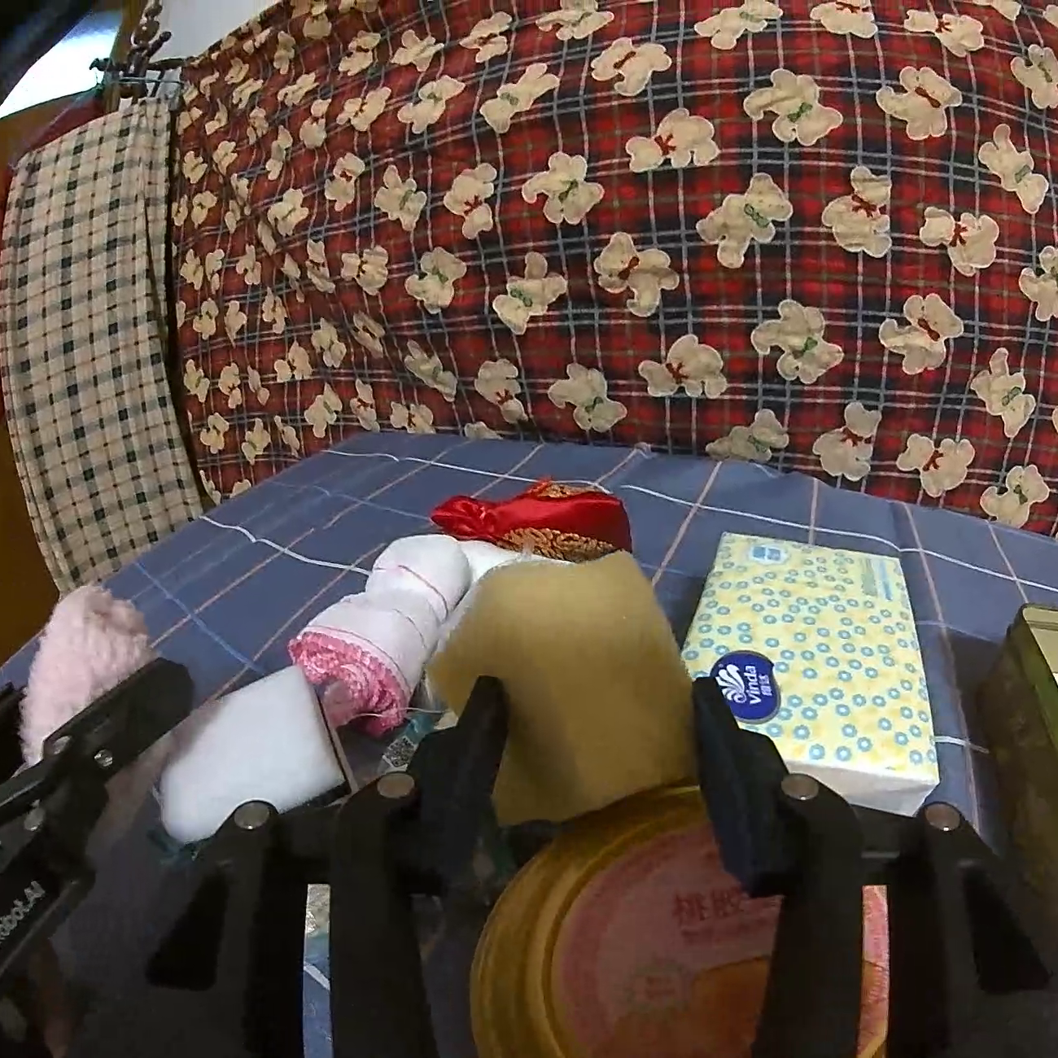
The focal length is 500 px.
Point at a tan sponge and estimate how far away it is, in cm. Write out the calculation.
Location: (572, 676)
Edge pixels: (523, 560), (597, 810)
Apparent span = √((597 - 523)² + (810 - 560)²) = 261 px
True span ≈ 5.8 cm
Depth = focal length · true span / apparent span = 500 · 5.8 / 261 = 11.1 cm
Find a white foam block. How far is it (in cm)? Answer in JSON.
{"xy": [255, 758], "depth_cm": 10.4}
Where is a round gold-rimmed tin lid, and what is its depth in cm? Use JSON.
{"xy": [670, 937], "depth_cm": 8.4}
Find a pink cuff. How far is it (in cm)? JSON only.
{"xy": [393, 627], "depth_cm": 18.6}
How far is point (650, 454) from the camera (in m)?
0.464
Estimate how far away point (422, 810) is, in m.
0.072
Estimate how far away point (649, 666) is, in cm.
10.9
